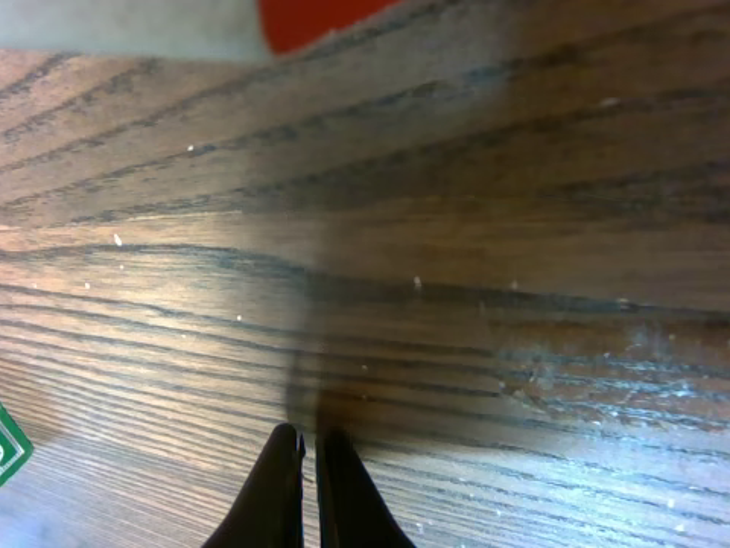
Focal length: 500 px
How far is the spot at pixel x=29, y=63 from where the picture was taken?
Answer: It's roughly 7.0cm from the lens.
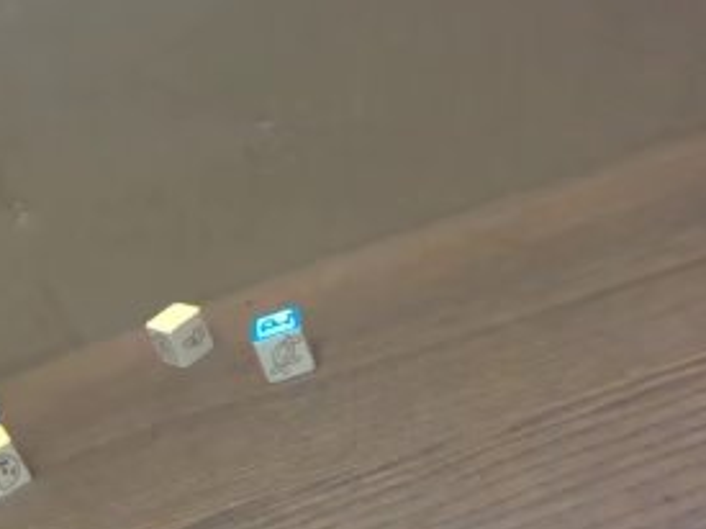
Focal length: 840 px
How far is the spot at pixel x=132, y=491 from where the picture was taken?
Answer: It's roughly 43.2cm from the lens.
